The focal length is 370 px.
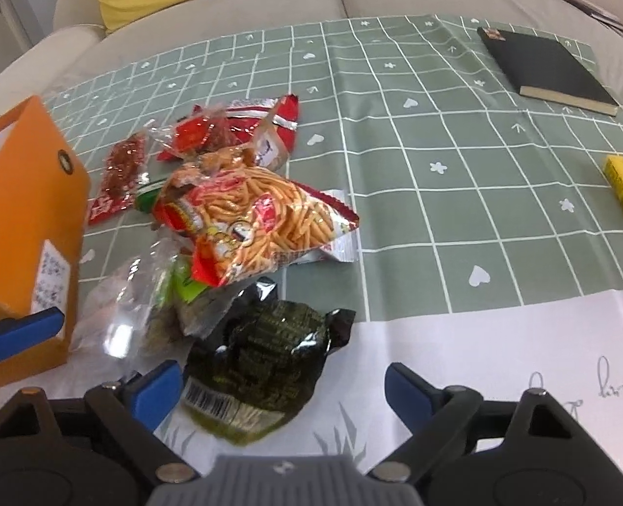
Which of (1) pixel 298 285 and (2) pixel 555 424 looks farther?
(1) pixel 298 285

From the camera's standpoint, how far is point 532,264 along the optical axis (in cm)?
20.5

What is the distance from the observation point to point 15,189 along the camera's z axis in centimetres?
18.8

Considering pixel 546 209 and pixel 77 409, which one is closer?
pixel 77 409

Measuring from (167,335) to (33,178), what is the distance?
0.174 m

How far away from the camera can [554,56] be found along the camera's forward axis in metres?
0.372

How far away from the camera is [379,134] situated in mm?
299

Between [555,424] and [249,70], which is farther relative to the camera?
[249,70]

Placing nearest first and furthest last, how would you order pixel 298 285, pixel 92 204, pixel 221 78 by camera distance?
1. pixel 298 285
2. pixel 92 204
3. pixel 221 78

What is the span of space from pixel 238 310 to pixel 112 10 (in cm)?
116.5

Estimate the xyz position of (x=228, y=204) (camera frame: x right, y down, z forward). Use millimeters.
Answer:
(-42, -25, 182)

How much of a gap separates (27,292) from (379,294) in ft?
0.701

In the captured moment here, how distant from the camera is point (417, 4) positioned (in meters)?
0.544

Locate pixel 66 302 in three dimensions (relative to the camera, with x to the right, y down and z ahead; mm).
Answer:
(-174, 33, 219)

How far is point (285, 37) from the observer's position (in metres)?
0.497

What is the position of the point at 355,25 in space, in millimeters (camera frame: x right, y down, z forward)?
(75, -363, 502)

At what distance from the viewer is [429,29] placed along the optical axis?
0.457 m

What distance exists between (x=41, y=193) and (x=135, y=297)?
0.150m

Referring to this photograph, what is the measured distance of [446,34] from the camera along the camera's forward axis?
1.434 feet

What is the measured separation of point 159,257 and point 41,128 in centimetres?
20.2

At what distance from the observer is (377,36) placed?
462 millimetres

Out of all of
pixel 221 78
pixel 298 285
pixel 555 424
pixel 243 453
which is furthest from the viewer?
pixel 221 78

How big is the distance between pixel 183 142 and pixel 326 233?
0.141 m
